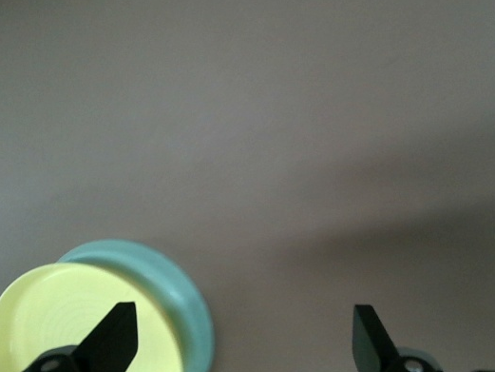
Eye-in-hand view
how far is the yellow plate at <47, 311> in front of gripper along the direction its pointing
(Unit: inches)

5.8

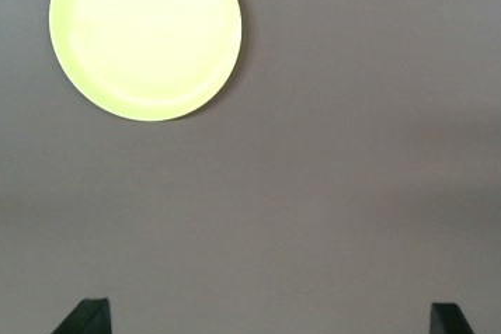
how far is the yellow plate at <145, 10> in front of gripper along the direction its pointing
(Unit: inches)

15.0

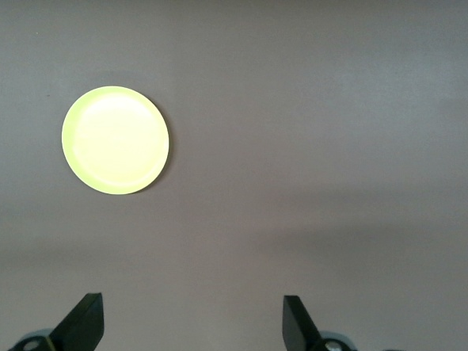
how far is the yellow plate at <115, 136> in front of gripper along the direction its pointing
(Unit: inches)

15.2

